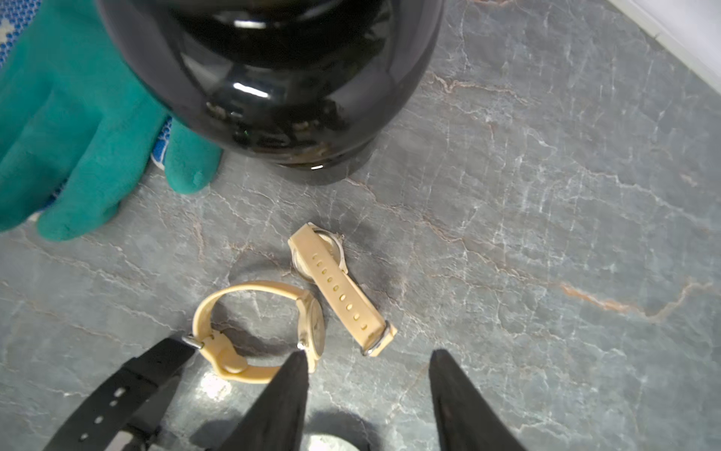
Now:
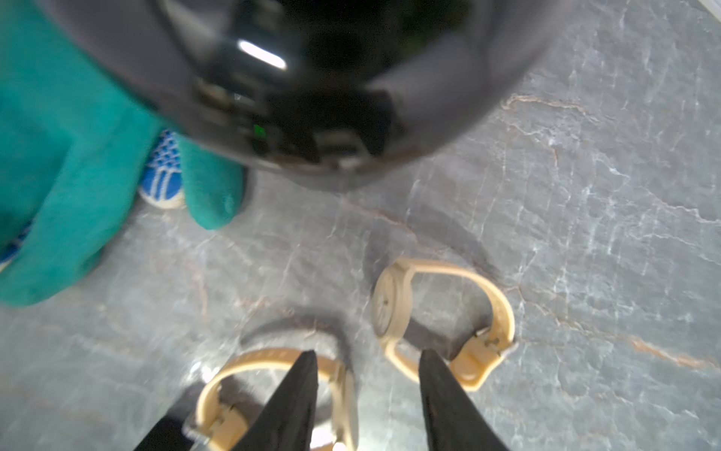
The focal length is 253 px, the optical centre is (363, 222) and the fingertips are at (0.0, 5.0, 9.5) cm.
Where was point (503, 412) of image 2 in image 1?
[451, 345]
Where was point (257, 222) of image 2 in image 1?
[244, 182]
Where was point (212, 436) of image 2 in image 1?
[204, 346]
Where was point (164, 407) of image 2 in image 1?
[166, 330]
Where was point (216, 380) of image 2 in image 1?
[208, 300]
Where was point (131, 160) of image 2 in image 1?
[146, 132]
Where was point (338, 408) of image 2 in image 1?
[302, 317]
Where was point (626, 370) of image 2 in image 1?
[559, 311]
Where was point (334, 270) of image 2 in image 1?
[306, 222]
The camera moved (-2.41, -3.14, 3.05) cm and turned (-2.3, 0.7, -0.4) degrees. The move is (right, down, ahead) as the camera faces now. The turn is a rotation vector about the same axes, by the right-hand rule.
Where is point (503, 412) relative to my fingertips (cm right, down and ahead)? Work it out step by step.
Match in image 1: (451, 345)
Lens distortion: small
Corrected for the turn = (451, 345) rotated by (2.3, -0.7, 0.4) degrees = (445, 333)
Disparity in y = 333 - 412 = -79 px
Pixels from centre = 333 - 222 = 111 px
Depth = (focal length * move down - pixels from centre * move ahead) / disparity = (253 * (-3.14) - 111 * 3.05) / (-79) = (-794.42 - 338.55) / (-79) = -1132.97 / (-79) = 14.3 cm
Right of the camera: about 7.9 cm
Down from the camera: about 10.1 cm
From the fingertips = (right, down, depth) - fingertips = (7.9, 10.1, 14.3) - (0.0, 5.0, 9.5) = (7.9, 5.1, 4.8) cm
Between the fingers? no
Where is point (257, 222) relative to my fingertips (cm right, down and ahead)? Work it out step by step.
Match in image 1: (244, 182)
Lens distortion: small, but non-square pixels can throw off triangulation
Depth: about 13.3 cm
Right of the camera = (x - centre x) * depth / focal length = (257 - 363) * 13.3 / 253 = -5.6 cm
Down from the camera = (y - centre y) * depth / focal length = (222 - 222) * 13.3 / 253 = 0.0 cm
From the fingertips = (right, down, depth) - fingertips = (-5.6, 0.0, 13.3) - (0.0, 5.0, 9.5) = (-5.6, -5.0, 3.8) cm
Between the fingers? no
